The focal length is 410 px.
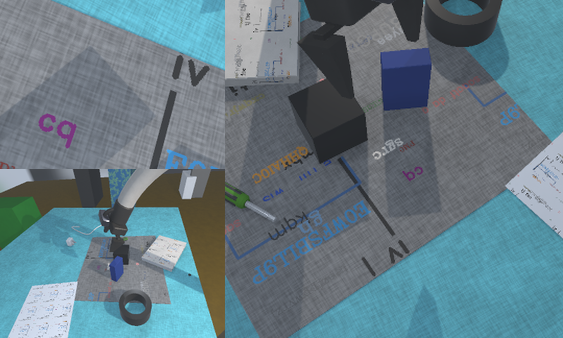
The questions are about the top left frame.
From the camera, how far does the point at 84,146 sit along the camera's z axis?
0.26 meters

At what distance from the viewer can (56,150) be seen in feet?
0.84

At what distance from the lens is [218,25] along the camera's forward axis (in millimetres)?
323

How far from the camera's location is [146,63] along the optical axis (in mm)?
294

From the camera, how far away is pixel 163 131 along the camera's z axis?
0.28 metres

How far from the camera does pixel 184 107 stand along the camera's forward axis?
0.958 feet

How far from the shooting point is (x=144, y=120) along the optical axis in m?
0.28
